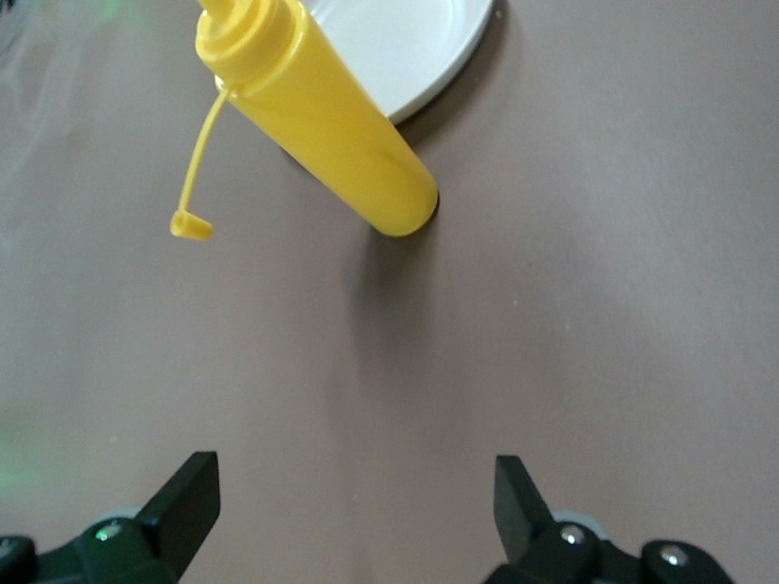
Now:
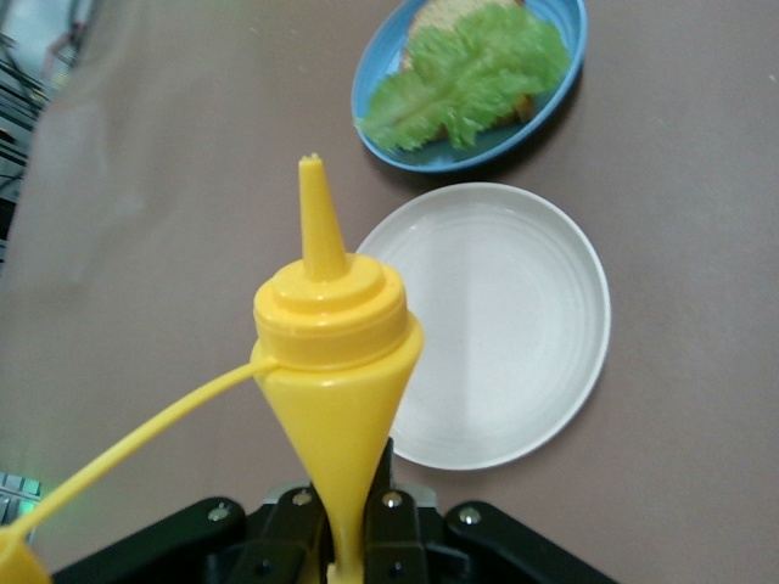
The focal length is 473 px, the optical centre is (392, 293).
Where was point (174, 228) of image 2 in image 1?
[102, 136]
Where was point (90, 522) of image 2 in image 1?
[44, 423]
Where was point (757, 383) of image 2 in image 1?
out of view
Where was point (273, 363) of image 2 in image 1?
moved
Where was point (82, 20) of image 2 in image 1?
out of view
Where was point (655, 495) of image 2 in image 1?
[584, 55]
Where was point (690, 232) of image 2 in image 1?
out of view
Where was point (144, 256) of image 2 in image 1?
[75, 173]
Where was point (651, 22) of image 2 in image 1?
out of view
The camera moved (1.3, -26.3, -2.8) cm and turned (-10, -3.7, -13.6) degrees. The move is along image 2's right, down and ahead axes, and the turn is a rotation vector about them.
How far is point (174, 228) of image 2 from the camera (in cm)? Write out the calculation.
Same point in image 1: (102, 136)
Lens distortion: small
With the camera's turn undone = (102, 136) rotated by (10, 3.7, 13.6) degrees = (175, -20)
Shift in y = -20 - 228 = -248 px
Pixels from centre = -20 - 293 = -313 px
Depth = (focal length · move down - pixels from centre · move ahead) / shift = (473 · (-26.3) - (-313) · (-2.8)) / (-248) = (-12439.9 - 876.4) / (-248) = -13316.3 / (-248) = 53.7 cm
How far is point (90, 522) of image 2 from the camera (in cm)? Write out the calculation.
Same point in image 1: (44, 423)
Lens distortion: small
With the camera's turn undone = (44, 423) rotated by (10, 3.7, 13.6) degrees = (84, 259)
Shift in y = 259 - 522 = -263 px
Pixels from centre = 259 - 293 = -34 px
Depth = (focal length · move down - pixels from centre · move ahead) / shift = (473 · (-26.3) - (-34) · (-2.8)) / (-263) = (-12439.9 - 95.2) / (-263) = -12535.1 / (-263) = 47.7 cm
